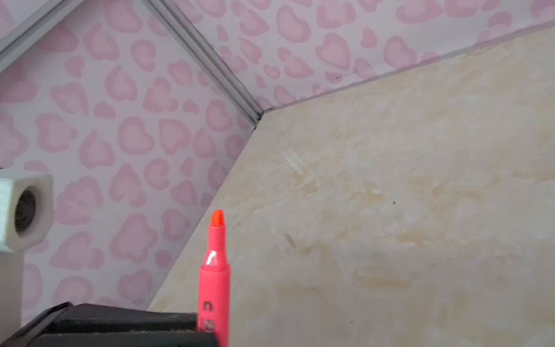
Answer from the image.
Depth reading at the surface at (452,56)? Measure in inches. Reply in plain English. I'd estimate 22 inches.
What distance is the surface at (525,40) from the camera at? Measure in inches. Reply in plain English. The depth is 18 inches.
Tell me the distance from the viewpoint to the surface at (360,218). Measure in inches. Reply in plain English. Its depth is about 18 inches.
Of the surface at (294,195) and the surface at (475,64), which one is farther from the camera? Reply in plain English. It would be the surface at (294,195).
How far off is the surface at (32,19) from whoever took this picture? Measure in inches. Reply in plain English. Looks like 25 inches.
